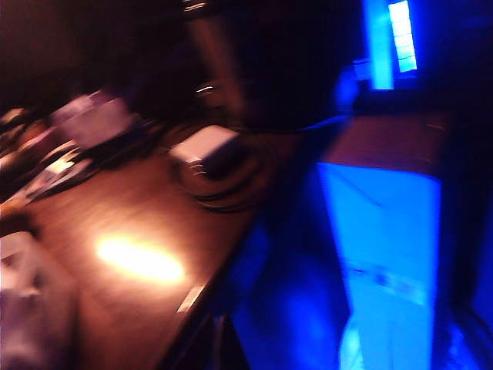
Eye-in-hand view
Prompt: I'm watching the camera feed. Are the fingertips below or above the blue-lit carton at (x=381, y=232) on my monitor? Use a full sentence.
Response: In the shot, the fingertips are below the blue-lit carton at (x=381, y=232).

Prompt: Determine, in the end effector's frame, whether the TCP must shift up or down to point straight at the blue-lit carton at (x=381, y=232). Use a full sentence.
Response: To aim directly at the blue-lit carton at (x=381, y=232), the end effector must shift, in its own frame, down.

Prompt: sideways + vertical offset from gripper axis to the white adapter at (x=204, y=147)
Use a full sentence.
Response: To center the white adapter at (x=204, y=147) on the tool axis, the gripper moves 2.7 in to the left and 5.7 in down.

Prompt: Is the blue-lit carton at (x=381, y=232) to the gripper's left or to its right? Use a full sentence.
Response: In the photo, the blue-lit carton at (x=381, y=232) is found to the right of the gripper.

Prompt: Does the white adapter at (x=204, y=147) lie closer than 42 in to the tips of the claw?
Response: yes

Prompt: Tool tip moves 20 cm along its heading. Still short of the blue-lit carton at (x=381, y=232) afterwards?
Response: yes

